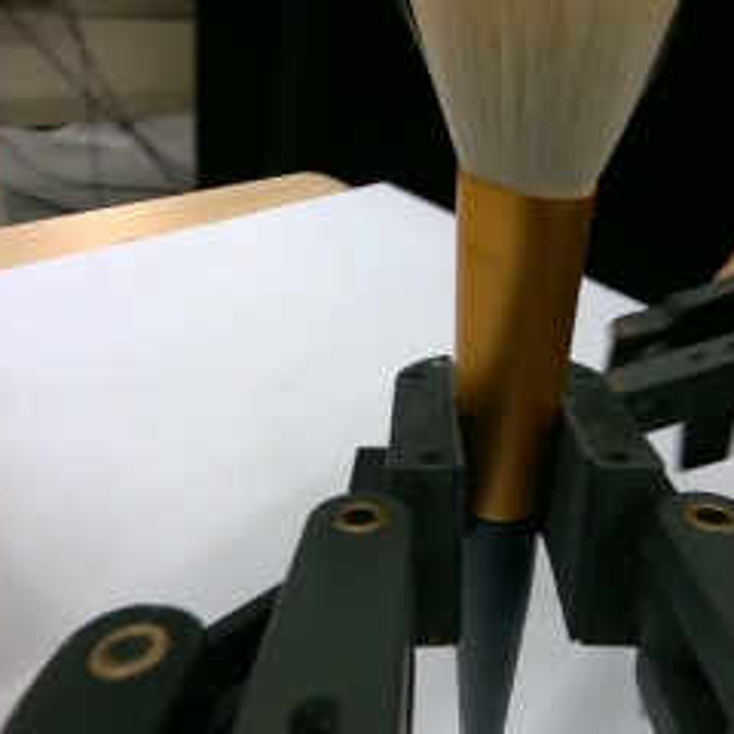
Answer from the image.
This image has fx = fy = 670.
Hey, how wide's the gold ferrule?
1.4 centimeters.
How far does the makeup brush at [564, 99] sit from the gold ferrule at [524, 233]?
1.5 centimeters.
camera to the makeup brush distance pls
6.8 centimeters.
